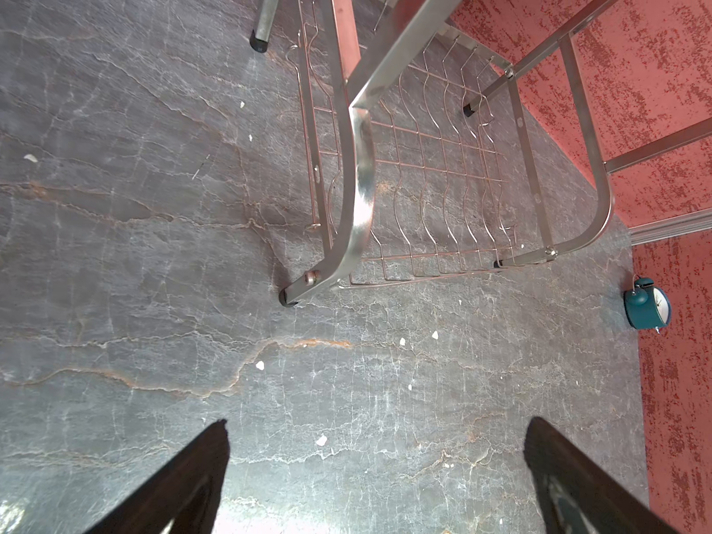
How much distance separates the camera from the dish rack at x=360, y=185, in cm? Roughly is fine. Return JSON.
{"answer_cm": 14}
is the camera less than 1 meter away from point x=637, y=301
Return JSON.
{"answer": true}
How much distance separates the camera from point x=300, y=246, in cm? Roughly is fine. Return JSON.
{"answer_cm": 28}
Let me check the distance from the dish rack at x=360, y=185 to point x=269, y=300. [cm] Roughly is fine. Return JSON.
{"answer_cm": 15}
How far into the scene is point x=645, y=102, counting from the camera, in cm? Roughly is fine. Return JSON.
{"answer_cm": 50}
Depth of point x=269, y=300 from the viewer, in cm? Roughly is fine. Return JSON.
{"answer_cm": 25}
